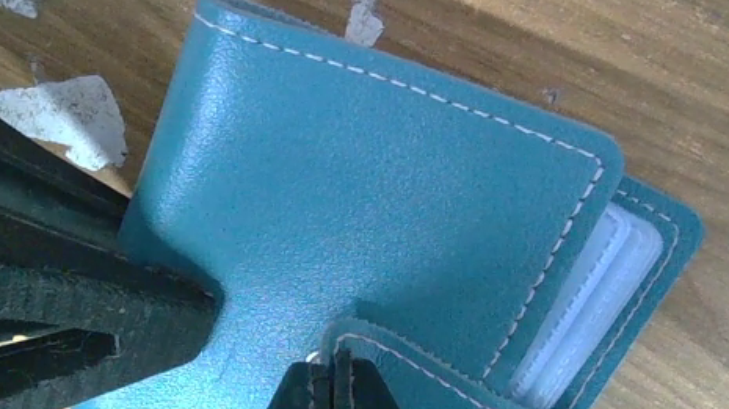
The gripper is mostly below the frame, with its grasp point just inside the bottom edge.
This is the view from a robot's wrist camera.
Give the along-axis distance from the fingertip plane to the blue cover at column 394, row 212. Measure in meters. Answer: 0.008
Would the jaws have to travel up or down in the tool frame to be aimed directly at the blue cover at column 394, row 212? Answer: up
